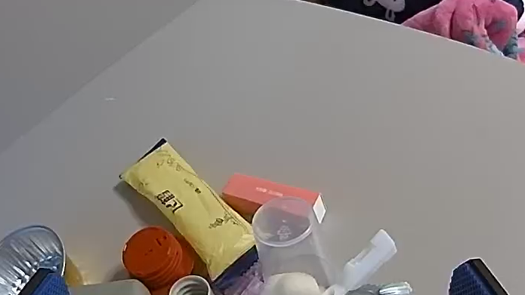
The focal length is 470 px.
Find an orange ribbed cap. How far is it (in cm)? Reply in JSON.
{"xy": [153, 255], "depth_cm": 26.7}
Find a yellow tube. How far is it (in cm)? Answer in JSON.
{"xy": [187, 210], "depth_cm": 29.4}
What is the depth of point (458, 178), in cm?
27.8
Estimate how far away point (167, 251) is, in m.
0.265
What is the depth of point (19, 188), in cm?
40.4
